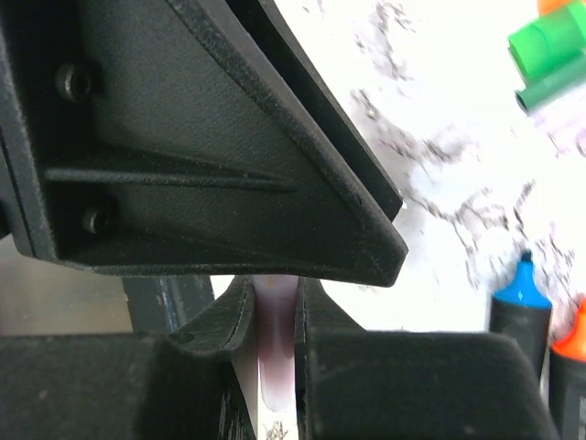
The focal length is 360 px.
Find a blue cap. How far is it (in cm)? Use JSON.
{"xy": [522, 292], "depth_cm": 18.1}
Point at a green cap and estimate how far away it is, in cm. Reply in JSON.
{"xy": [544, 45], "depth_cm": 17.0}
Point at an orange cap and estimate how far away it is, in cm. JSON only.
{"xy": [570, 347], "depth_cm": 17.4}
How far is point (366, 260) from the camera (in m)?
0.09
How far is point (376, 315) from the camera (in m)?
0.24
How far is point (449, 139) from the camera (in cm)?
20.7
